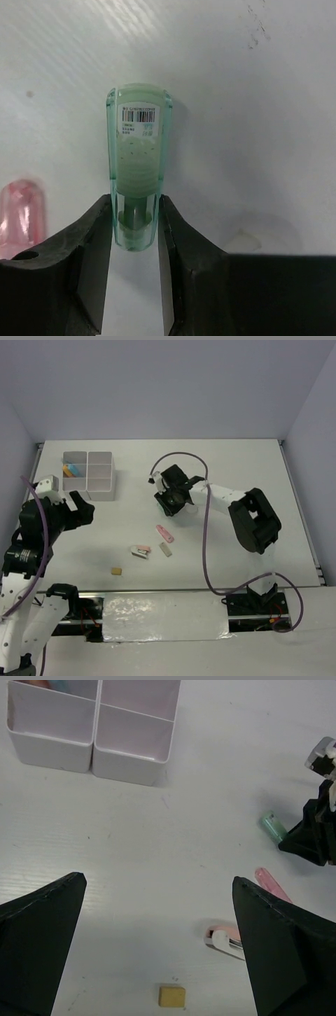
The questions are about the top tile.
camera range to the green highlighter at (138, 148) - 12.1 centimeters
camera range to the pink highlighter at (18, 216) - 16.7 centimeters
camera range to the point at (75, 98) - 14.4 centimeters
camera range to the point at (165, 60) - 13.9 centimeters
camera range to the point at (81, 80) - 14.1 centimeters
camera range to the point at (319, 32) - 13.6 centimeters
